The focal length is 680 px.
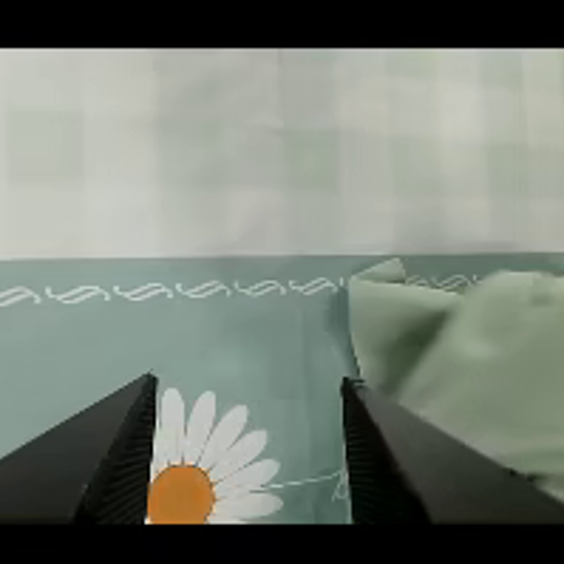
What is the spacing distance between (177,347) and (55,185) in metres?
0.105

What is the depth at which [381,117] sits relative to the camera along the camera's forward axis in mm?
435

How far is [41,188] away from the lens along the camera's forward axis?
13.49 inches

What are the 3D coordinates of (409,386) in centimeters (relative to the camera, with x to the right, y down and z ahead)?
(7.8, 6.4, 41.8)

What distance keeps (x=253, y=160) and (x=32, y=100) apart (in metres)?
0.123

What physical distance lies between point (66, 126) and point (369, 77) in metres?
0.192

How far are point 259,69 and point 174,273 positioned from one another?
132 millimetres

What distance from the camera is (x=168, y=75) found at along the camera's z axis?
1.238 ft

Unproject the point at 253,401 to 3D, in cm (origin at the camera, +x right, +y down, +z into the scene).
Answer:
(-1.6, 6.7, 38.1)

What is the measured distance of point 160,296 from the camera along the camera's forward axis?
36.4 centimetres

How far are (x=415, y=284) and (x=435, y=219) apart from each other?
46 millimetres

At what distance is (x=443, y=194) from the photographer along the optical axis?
451 mm

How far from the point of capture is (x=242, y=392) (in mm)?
379

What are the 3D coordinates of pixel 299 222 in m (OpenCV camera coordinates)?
(0.010, -0.035, 0.403)

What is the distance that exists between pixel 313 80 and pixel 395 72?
6.1cm

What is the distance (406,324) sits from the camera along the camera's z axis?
16.52 inches

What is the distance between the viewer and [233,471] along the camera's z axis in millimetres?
372

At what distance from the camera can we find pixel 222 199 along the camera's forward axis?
1.260 feet
